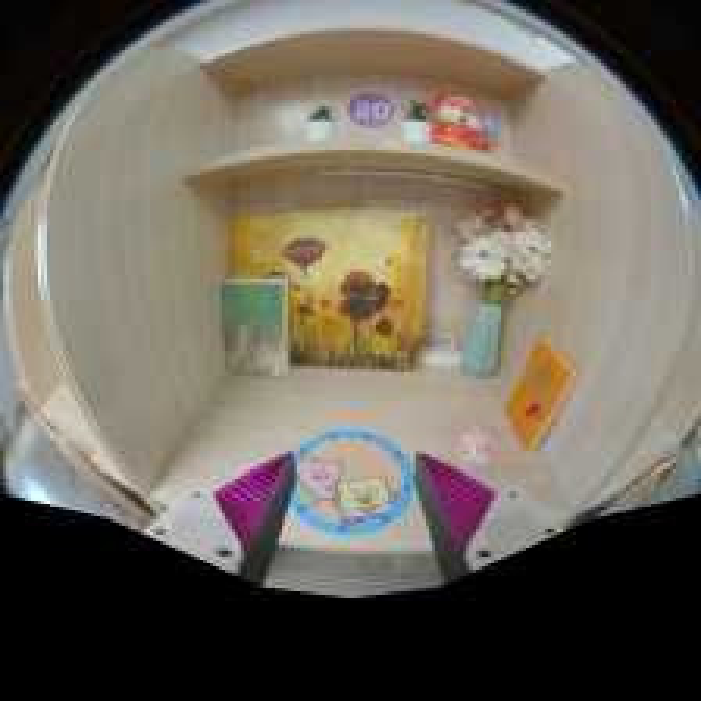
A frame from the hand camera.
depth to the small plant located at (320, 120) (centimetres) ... 35.9
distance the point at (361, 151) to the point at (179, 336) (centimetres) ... 47.9
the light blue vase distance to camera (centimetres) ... 59.3
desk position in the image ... (408, 414)
